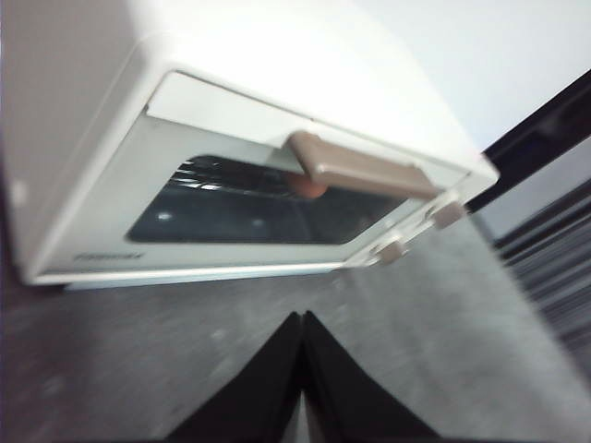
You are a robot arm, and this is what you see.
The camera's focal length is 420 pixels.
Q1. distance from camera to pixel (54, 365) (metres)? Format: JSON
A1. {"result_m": 0.256}

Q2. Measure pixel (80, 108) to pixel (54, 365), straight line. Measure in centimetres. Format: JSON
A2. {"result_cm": 16.2}

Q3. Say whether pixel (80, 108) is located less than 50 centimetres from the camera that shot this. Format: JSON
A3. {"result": true}

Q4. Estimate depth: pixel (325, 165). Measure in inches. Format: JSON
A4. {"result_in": 8.3}

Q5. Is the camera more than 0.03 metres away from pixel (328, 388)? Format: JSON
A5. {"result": true}

